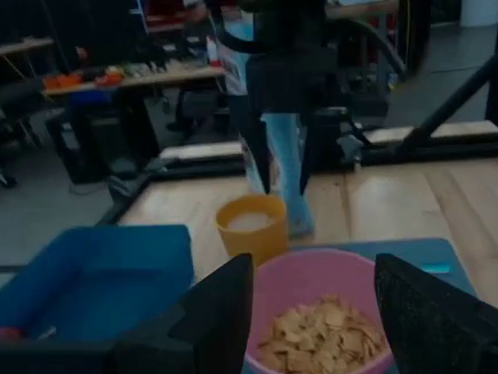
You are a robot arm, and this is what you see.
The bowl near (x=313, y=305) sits 11.0 inches from the gripper's fingertips.
